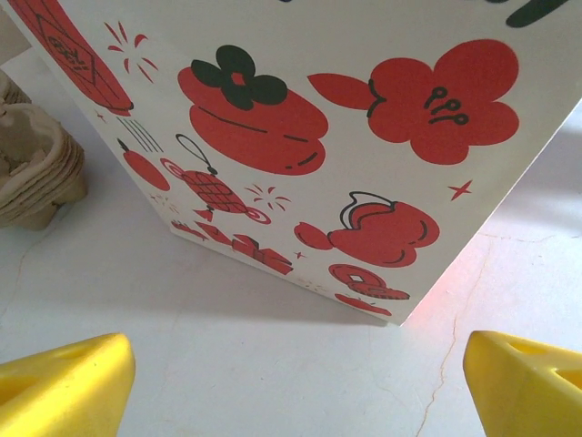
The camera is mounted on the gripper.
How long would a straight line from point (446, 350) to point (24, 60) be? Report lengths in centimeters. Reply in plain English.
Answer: The actual distance between point (446, 350) and point (24, 60) is close to 60.4 cm.
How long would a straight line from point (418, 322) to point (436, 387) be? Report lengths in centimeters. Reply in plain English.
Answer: The actual distance between point (418, 322) and point (436, 387) is close to 4.5 cm.
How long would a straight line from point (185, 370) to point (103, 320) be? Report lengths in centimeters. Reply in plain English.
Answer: The actual distance between point (185, 370) and point (103, 320) is close to 8.3 cm.
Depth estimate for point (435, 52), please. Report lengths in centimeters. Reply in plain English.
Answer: The distance from the camera to point (435, 52) is 8.7 cm.
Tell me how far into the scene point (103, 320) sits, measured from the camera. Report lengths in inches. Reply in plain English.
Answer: From where the picture was taken, point (103, 320) is about 11.4 in away.
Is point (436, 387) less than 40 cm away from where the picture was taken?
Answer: yes
